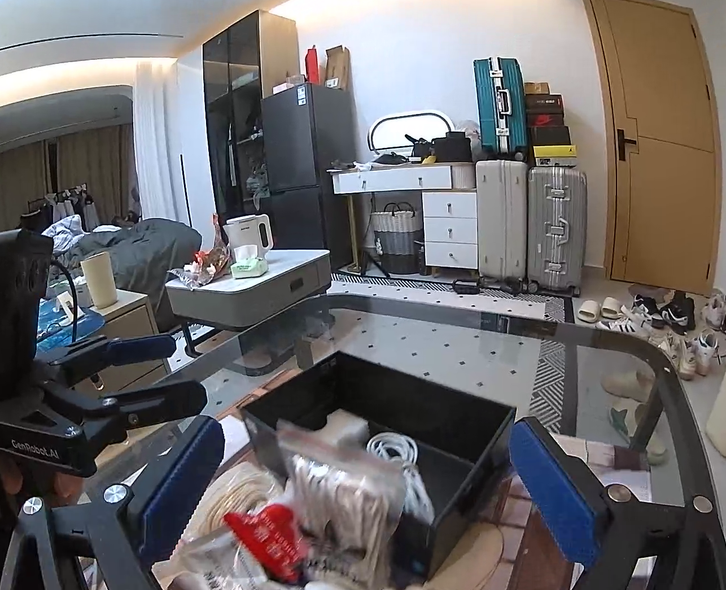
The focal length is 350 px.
### Which is closest to the camera between the point at [547, 502] and the point at [386, 286]?
point at [547, 502]

### Is the distance from the camera to the red packet at [266, 543] smaller than the distance from the camera to the point at [119, 158]? Yes or no?
Yes

